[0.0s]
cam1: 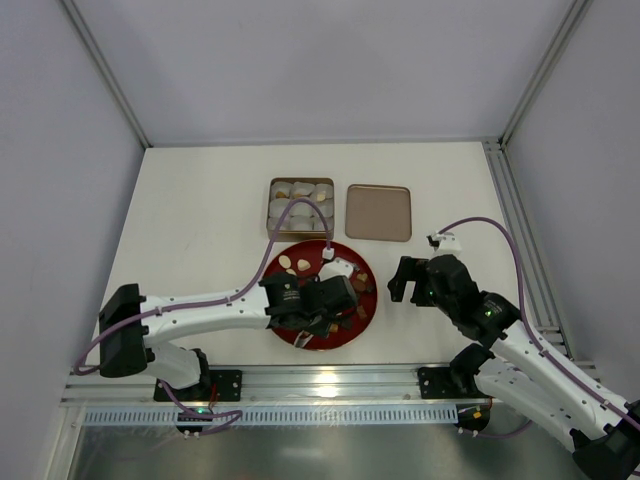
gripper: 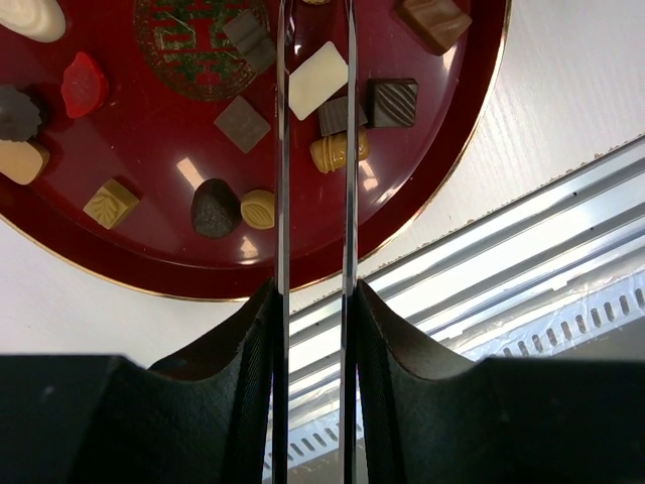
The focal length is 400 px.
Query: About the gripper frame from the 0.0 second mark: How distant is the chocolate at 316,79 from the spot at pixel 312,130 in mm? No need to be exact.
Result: About 32 millimetres.
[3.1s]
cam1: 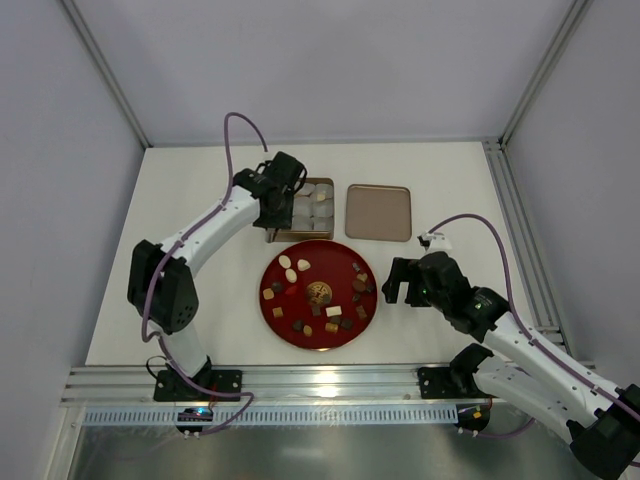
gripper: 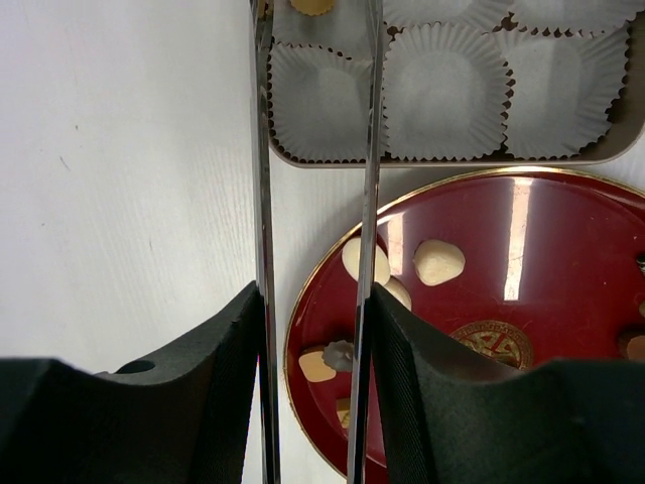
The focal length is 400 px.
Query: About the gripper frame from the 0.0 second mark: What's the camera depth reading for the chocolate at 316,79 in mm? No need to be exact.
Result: About 201 millimetres.
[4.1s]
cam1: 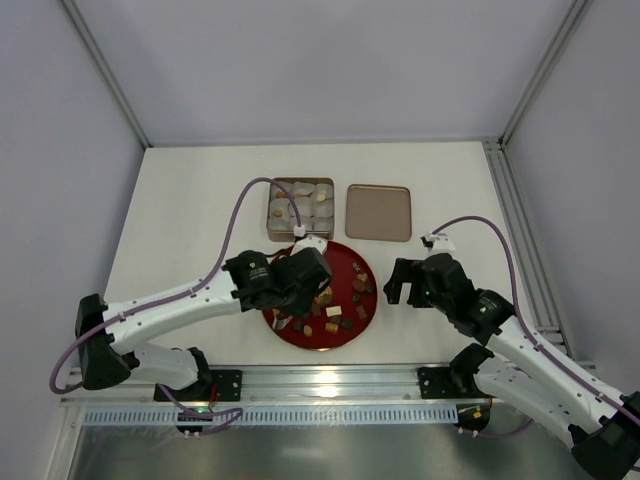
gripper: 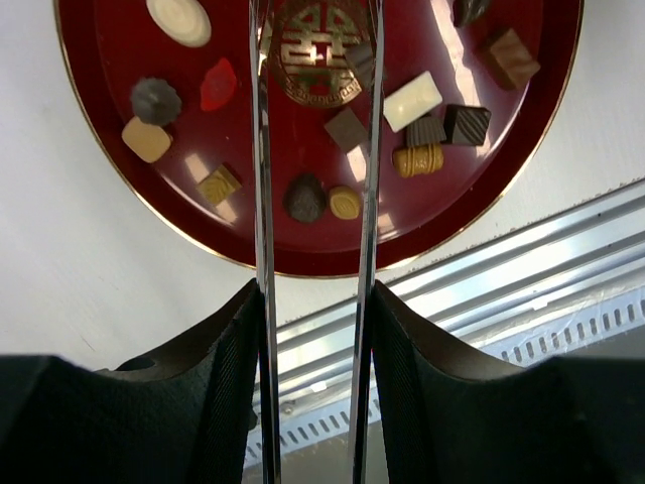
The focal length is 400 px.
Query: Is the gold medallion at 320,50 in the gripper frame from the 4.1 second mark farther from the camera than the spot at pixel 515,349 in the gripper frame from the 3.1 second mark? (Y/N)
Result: N.
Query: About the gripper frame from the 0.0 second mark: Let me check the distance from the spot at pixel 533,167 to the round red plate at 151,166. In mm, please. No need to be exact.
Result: About 231 millimetres.
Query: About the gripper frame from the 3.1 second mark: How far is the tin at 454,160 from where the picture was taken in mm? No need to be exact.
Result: About 222 millimetres.
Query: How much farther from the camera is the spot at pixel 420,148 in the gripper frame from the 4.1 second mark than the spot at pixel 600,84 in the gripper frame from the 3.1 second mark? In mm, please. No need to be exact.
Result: 50 millimetres.
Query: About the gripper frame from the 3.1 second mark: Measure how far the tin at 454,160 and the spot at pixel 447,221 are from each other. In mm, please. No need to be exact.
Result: About 53 millimetres.
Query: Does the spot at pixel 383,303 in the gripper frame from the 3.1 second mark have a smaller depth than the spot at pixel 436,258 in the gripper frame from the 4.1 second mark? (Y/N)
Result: Y.
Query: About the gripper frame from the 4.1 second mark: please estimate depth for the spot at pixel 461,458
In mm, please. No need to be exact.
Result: About 63 millimetres.
